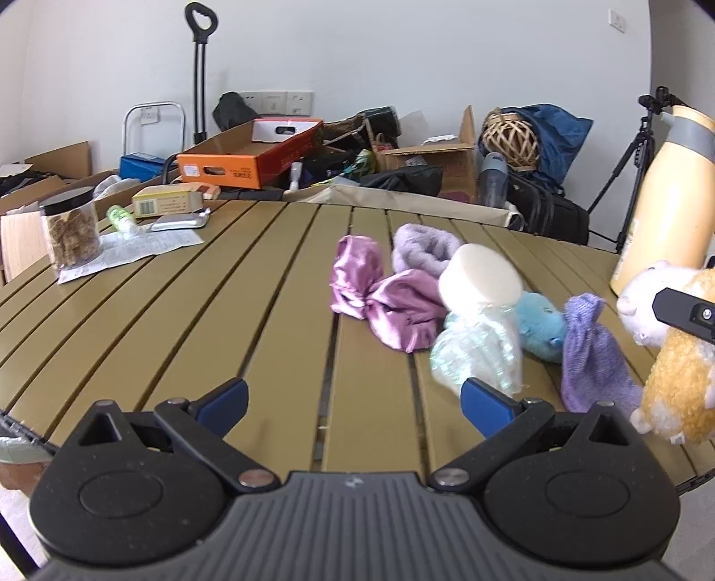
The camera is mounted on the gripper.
the spot at pixel (x=223, y=85) distance from lens (cm)	93.3
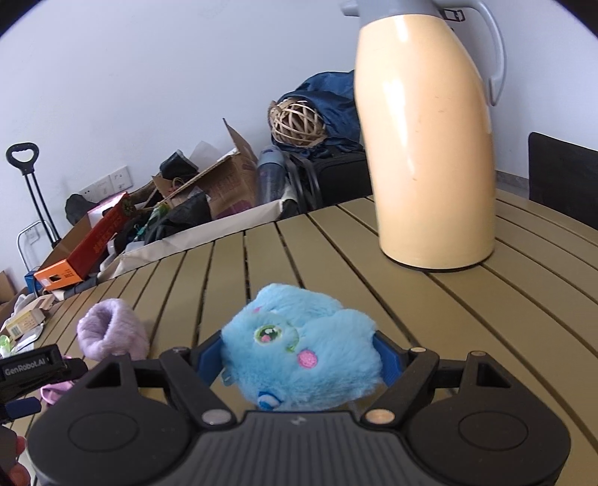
the spot at pixel (x=92, y=258) distance from lens (cm)	56.9
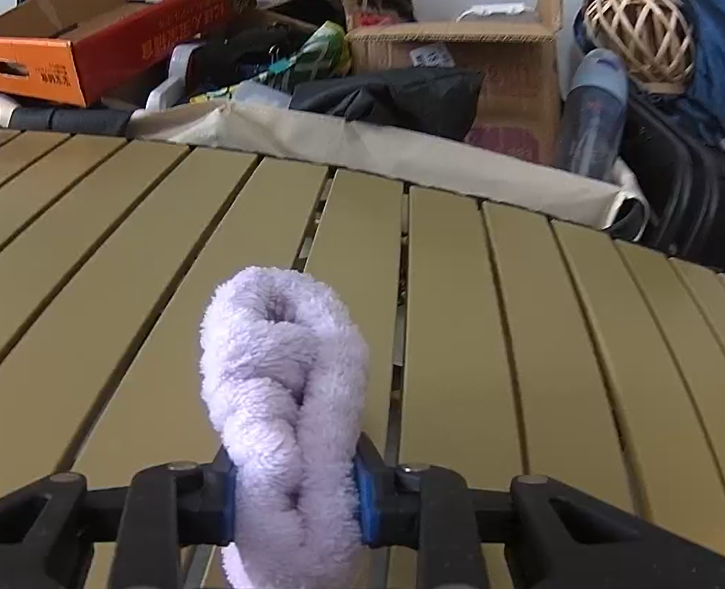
the spot at pixel (x=658, y=308) distance from lens (cm)	34.8
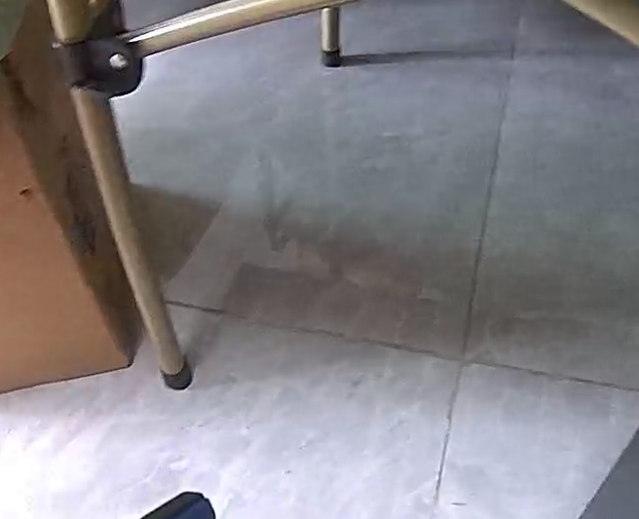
the spot at pixel (x=574, y=52) distance from lens (cm)	83.4
